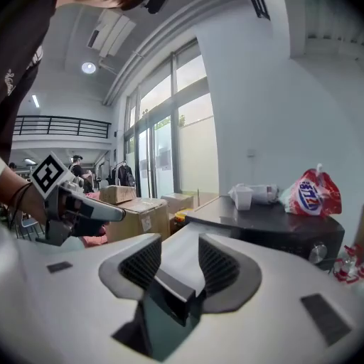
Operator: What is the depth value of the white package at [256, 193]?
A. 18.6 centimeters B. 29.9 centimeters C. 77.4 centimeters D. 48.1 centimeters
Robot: D. 48.1 centimeters
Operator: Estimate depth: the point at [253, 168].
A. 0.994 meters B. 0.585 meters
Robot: A. 0.994 meters
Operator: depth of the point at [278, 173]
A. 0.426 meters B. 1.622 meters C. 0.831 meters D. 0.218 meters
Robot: C. 0.831 meters
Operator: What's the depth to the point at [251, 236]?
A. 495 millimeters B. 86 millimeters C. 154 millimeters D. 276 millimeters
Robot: D. 276 millimeters
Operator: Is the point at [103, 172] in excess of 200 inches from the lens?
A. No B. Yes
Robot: A. No
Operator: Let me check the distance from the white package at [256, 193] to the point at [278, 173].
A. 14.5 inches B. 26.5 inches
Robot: B. 26.5 inches
